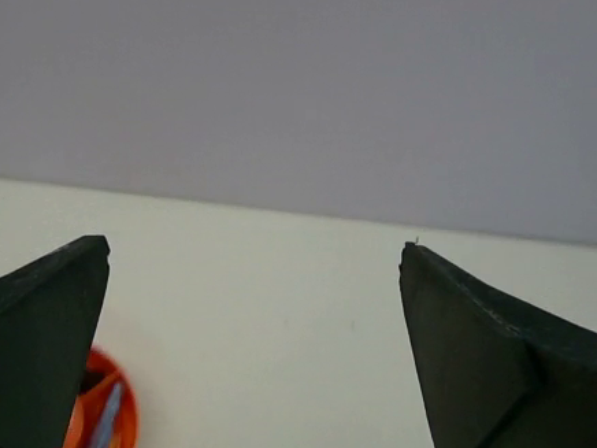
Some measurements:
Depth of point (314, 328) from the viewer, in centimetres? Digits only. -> 63.2
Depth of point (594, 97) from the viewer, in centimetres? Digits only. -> 54.1
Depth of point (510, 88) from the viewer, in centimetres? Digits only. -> 52.1
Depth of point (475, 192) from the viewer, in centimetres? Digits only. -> 68.8
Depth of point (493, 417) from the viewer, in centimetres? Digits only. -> 8.9
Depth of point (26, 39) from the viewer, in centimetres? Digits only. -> 43.0
